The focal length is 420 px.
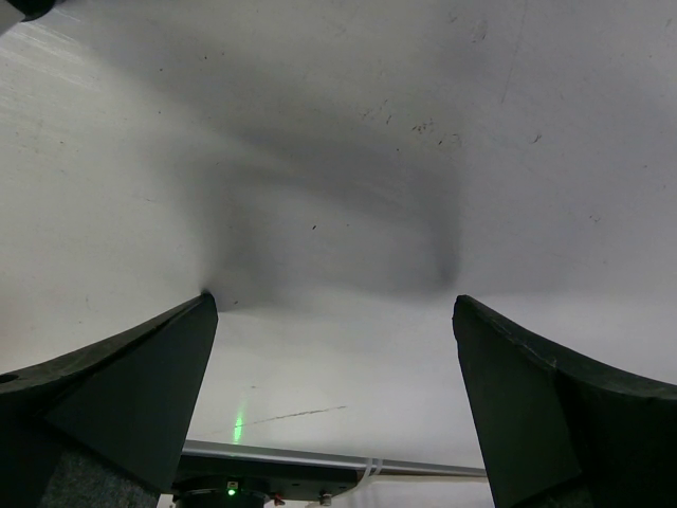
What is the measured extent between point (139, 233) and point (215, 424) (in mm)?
162

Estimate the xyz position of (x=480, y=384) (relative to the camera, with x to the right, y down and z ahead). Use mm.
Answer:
(38, 38, 117)

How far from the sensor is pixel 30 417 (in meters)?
0.065

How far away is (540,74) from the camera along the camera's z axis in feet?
0.305

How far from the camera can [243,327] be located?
165mm

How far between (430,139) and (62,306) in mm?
139

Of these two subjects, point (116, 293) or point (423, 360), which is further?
point (423, 360)

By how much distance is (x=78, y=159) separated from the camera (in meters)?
0.103

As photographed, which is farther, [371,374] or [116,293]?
[371,374]

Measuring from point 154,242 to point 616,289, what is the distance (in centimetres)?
16.7

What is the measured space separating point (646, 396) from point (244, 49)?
3.69 inches

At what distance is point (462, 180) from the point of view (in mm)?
115

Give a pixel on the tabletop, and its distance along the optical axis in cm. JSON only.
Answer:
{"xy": [339, 138], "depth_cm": 10.3}

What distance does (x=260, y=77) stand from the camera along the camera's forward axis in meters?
0.090

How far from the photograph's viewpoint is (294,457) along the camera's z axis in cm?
29.6

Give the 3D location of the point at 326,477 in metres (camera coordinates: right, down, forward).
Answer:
(-0.016, 0.173, 0.317)

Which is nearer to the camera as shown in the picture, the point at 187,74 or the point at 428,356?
the point at 187,74

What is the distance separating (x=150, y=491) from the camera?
103 mm
